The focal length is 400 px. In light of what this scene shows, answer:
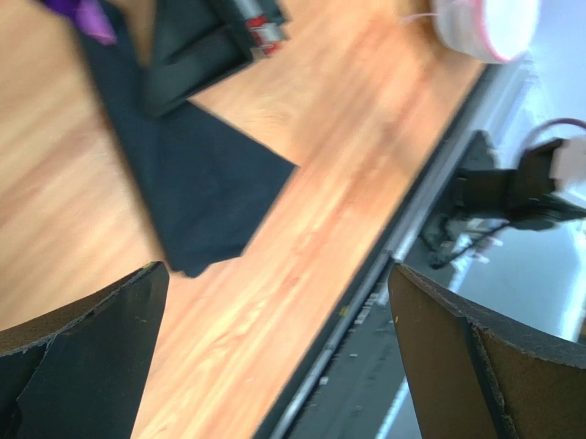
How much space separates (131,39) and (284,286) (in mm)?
232

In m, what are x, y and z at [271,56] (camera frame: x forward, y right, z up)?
(0.345, -0.018, 0.142)

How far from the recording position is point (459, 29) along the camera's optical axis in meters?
0.460

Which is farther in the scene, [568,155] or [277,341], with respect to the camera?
[568,155]

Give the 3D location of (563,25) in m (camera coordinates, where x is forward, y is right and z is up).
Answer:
(0.611, 0.410, 0.294)

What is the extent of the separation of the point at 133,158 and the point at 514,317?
0.647 metres

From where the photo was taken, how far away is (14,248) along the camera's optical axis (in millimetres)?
231

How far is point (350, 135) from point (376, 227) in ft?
0.346

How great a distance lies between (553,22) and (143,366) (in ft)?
2.457

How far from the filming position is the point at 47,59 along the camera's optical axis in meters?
0.239

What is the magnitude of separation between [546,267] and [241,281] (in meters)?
0.652

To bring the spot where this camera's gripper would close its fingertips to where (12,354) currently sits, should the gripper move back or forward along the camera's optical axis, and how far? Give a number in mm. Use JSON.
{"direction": "back", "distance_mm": 85}

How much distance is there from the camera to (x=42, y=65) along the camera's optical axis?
23.7 cm

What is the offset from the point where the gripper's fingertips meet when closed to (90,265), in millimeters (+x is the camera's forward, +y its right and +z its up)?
(109, -129, -10)

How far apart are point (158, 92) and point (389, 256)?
1.033 feet

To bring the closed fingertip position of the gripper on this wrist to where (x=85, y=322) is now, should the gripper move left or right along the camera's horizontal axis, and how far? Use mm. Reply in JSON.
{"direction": "left", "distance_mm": 41}

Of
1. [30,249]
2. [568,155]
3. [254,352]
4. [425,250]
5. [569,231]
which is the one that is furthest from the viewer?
[569,231]

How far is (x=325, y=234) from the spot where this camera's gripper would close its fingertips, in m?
0.246

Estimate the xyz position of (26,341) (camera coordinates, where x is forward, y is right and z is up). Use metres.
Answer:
(0.074, -0.052, -0.024)

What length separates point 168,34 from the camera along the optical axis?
22.1 centimetres

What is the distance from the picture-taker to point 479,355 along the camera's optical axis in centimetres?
8.4

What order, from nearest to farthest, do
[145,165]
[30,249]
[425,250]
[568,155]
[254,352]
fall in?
[30,249]
[145,165]
[254,352]
[568,155]
[425,250]

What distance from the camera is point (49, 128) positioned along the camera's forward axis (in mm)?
241

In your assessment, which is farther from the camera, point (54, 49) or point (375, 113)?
point (375, 113)

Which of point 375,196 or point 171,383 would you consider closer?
point 171,383

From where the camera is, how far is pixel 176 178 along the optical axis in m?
0.293

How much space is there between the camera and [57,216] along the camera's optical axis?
0.245 m
